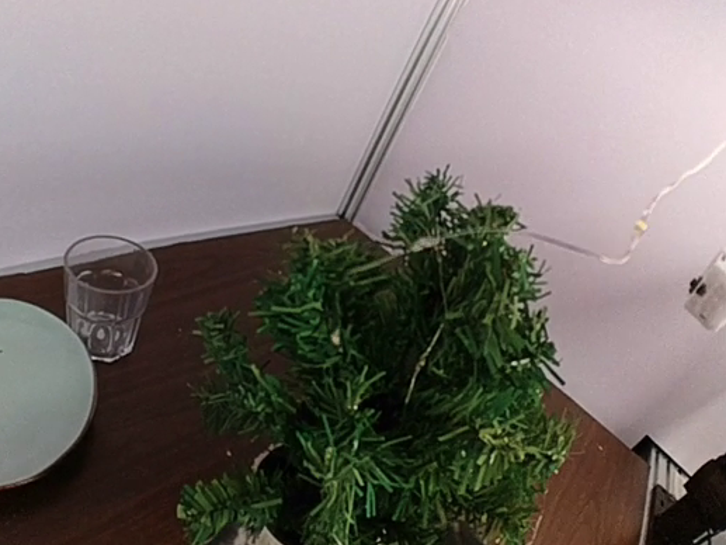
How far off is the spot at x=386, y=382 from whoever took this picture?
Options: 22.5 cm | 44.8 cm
22.5 cm
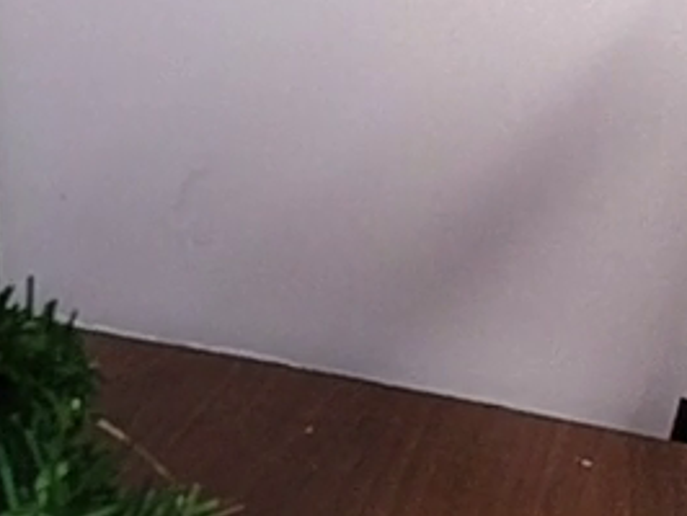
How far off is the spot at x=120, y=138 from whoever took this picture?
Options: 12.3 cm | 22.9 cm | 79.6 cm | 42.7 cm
79.6 cm
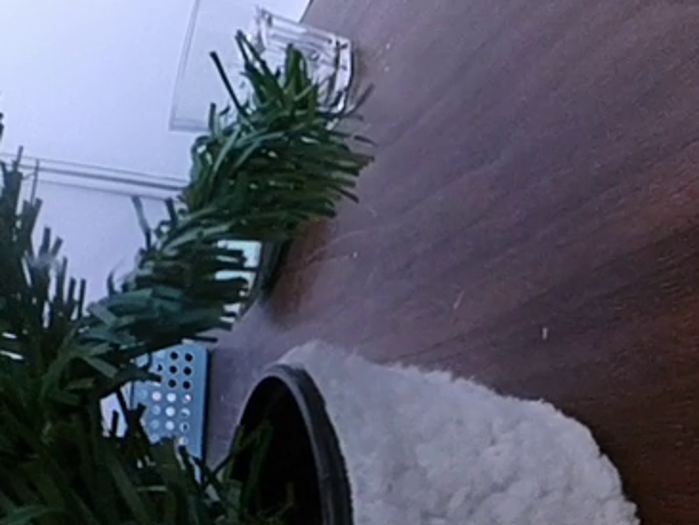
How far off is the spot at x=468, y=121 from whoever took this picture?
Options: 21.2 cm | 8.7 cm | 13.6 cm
21.2 cm
